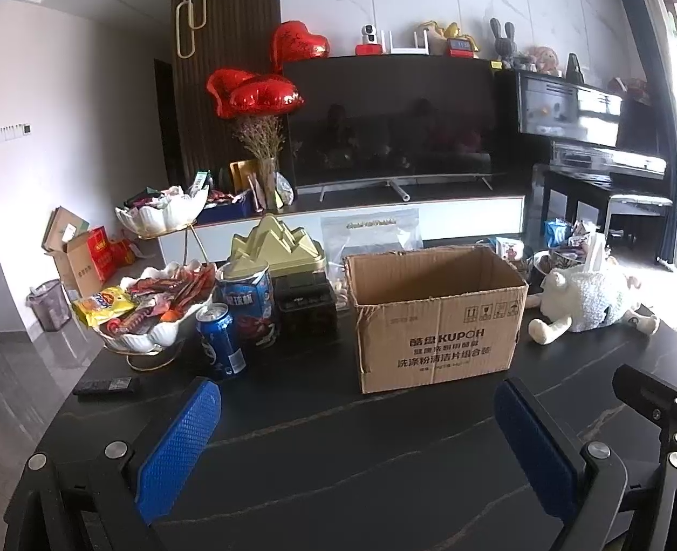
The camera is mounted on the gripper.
How far from the white shell-shaped bowl near (147, 340) is the yellow packet near (102, 305) in cm?
About 15.1 cm.

Please tell me the depth of the blue round tin near (250, 305) as seen from the camera. I need it in cm.
53.3 cm, roughly.

From the spot at pixel (437, 39), how far is the spot at pixel (279, 541) in cm?
Estimated: 209.4 cm.

The blue can near (220, 343) is how far from the camera in cm?
That's 47.2 cm.

From the camera, how far is the white shell-shaped bowl near (147, 340) in cm?
The camera is 45.7 cm from the white shell-shaped bowl near (147, 340).

Which is the far one, the yellow packet near (102, 305) or the spot at pixel (437, 39)?
I think the spot at pixel (437, 39).

Guess how far the spot at pixel (458, 268) is from the lens. I need it in cm.
Roughly 52.5 cm.

what's the gap in depth from the spot at pixel (279, 541) to the spot at pixel (358, 28)
I need it in cm.
123.6 cm behind.

